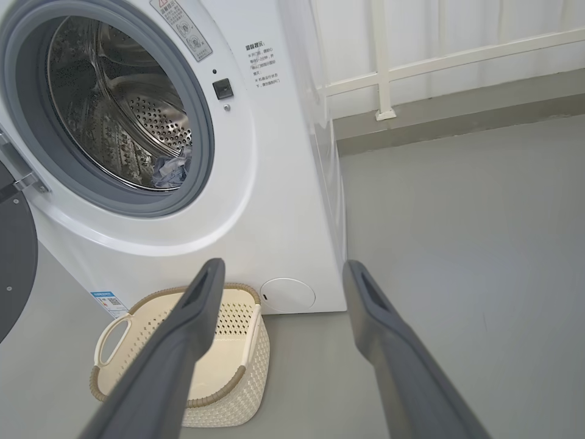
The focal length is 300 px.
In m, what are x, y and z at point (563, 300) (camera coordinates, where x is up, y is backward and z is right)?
(-0.132, -0.496, 0.444)

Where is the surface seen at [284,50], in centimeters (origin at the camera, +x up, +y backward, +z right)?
(18.4, -32.1, -0.9)

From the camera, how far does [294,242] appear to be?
0.476 m

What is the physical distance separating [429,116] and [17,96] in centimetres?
113.5

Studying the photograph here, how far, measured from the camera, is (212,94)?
0.372 meters

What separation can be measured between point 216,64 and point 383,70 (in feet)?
2.928

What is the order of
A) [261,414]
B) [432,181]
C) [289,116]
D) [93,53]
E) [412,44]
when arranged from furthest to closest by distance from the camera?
[412,44]
[432,181]
[93,53]
[261,414]
[289,116]

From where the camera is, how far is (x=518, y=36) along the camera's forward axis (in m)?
0.981

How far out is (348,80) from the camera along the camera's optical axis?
1.105m

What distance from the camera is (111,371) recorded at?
48.3 cm

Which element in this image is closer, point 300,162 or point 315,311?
point 300,162

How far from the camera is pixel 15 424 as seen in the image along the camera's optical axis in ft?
1.811

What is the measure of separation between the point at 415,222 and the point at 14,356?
1.099 meters

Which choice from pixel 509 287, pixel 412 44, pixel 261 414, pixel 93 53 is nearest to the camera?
pixel 261 414

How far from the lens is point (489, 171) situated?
847 millimetres

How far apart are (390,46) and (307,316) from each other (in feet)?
3.160

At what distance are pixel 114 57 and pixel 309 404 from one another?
808 mm

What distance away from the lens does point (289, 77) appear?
1.101 feet

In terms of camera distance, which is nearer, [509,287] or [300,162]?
[300,162]

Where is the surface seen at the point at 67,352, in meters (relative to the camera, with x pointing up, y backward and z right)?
(-0.328, -0.686, -0.554)

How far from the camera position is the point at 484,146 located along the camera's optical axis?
976mm

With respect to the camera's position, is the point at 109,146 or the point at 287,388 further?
the point at 109,146

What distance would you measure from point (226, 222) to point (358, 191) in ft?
1.818
